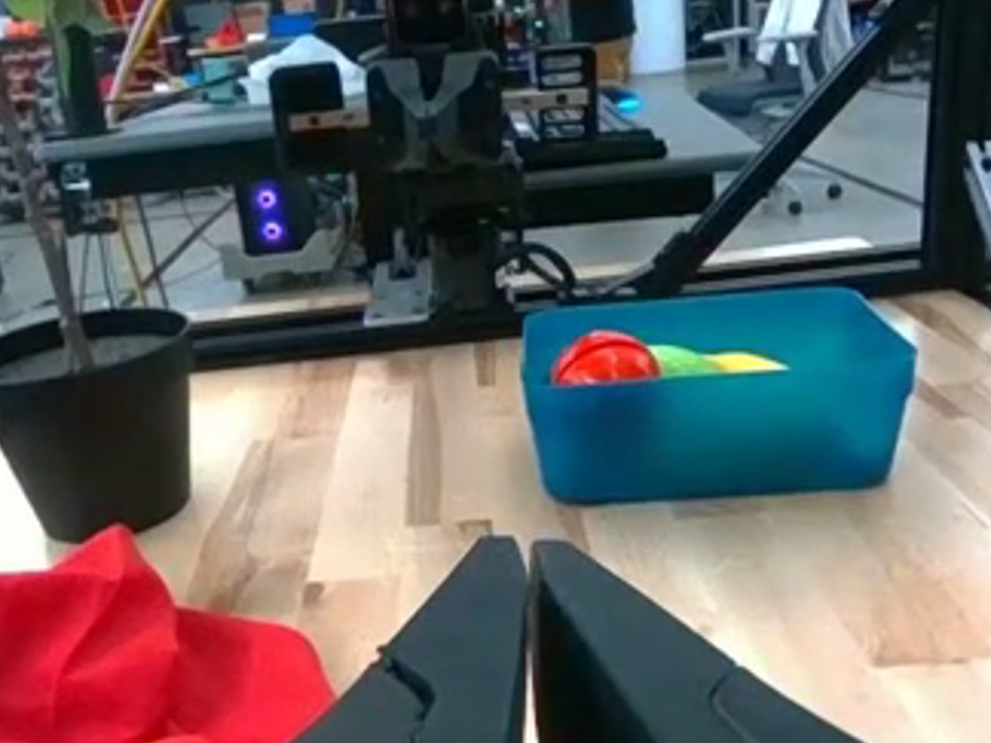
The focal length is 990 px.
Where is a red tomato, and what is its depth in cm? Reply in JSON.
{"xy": [604, 356], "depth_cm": 53.0}
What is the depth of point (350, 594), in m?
0.477
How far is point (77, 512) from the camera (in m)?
0.543
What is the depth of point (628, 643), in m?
0.078
